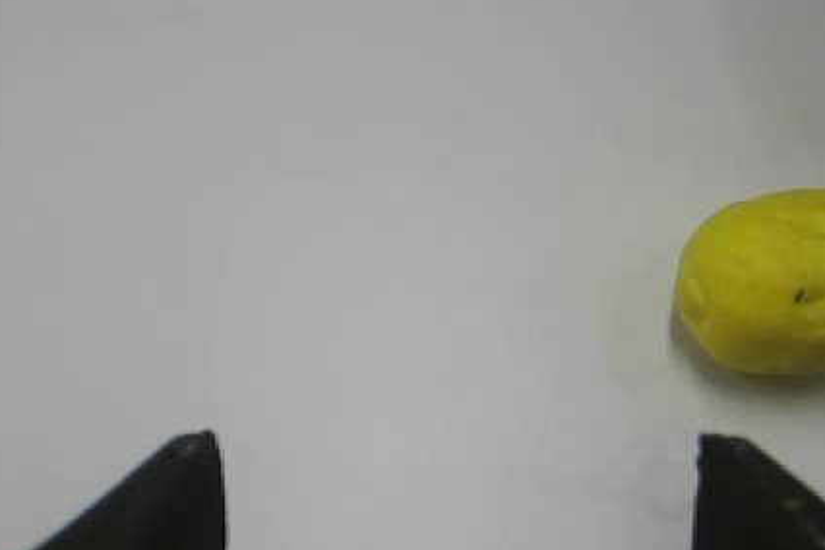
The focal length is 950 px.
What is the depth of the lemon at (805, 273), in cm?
31.8
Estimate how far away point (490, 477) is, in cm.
33.5
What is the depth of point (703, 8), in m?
0.422
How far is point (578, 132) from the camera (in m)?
0.397
